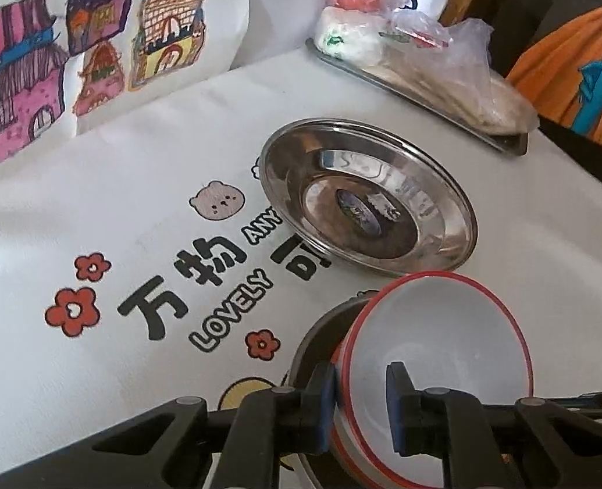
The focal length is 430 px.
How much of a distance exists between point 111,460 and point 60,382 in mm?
150

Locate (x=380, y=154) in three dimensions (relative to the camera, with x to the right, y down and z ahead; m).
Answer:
(0.065, -0.076, 0.354)

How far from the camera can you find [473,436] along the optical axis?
0.239ft

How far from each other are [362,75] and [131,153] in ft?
0.992

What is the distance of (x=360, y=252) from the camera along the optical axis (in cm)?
28.8

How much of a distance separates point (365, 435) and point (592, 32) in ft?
3.348

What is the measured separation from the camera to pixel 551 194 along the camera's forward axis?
451 millimetres

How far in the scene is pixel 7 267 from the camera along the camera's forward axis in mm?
217

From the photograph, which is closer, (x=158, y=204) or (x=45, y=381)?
(x=45, y=381)

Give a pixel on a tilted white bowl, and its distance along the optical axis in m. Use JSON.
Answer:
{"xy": [440, 368], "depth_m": 0.180}

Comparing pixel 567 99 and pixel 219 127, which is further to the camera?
pixel 567 99

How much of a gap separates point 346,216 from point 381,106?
0.217 m

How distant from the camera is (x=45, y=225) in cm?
24.5

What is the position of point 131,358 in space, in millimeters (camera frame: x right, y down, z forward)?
(-89, 57, 207)

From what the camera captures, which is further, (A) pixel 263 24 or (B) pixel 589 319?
(A) pixel 263 24

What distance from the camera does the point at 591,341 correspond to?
30.3 cm

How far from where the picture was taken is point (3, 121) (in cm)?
24.0

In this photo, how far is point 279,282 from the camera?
0.267m
